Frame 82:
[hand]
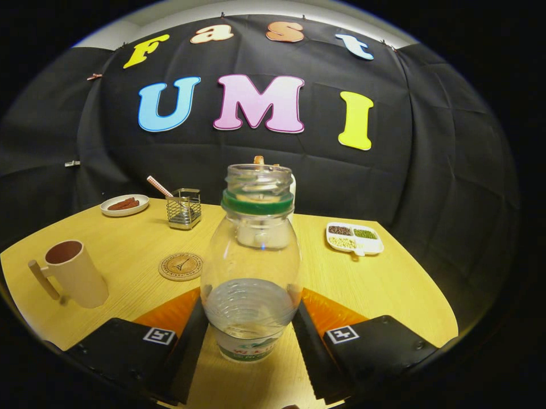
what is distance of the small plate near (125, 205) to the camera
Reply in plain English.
I'd estimate 51.8 cm.
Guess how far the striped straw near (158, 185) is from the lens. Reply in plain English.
I'd estimate 38.7 cm.
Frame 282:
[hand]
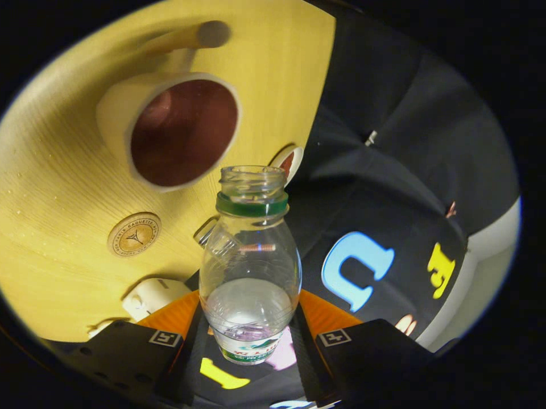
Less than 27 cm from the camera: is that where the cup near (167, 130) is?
Yes
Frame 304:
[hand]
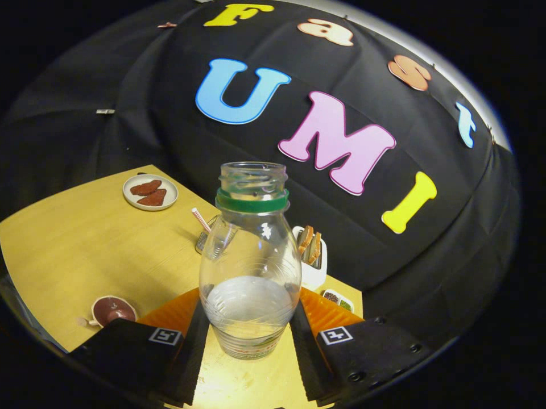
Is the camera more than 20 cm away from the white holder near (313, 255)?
Yes
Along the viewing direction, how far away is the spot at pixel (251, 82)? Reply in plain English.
51.6 cm from the camera.
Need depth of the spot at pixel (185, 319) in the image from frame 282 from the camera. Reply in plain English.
The camera is 8.1 cm from the spot at pixel (185, 319) in the image from frame 282.
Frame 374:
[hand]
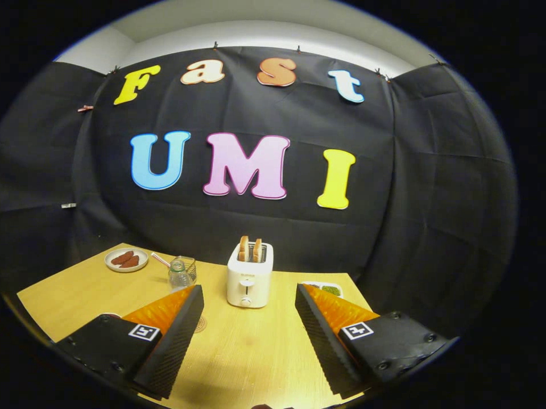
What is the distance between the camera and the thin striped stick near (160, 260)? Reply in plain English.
Roughly 44.7 cm from the viewpoint.
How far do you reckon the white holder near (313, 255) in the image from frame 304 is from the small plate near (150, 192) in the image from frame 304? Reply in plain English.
approx 56.7 cm
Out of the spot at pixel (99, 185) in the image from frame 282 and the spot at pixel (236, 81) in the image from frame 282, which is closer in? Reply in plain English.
The spot at pixel (99, 185) in the image from frame 282 is closer to the camera.
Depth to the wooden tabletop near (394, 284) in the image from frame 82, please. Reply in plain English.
Approximately 27.1 cm.
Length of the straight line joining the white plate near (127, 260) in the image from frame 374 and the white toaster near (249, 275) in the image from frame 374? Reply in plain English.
Somewhere around 54.3 cm.
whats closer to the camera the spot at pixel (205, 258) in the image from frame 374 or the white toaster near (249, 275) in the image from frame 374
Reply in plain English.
The white toaster near (249, 275) in the image from frame 374 is nearer.
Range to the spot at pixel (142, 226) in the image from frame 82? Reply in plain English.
It's roughly 42.8 cm from the lens.
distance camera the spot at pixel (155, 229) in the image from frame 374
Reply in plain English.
Estimated at 74.5 cm.
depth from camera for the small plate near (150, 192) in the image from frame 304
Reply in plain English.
The camera is 54.6 cm from the small plate near (150, 192) in the image from frame 304.
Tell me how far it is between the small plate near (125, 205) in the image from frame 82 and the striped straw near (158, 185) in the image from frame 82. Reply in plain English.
Roughly 29.1 cm in a straight line.
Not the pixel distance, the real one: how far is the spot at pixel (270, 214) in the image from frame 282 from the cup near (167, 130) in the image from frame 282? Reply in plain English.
Around 13.8 cm, point to point.
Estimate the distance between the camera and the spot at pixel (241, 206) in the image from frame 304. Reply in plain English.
I'd say 8.1 cm.
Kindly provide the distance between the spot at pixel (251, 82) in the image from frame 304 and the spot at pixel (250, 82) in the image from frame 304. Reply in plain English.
The distance is about 0.4 cm.
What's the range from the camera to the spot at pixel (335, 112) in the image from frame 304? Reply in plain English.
52.1 cm from the camera.
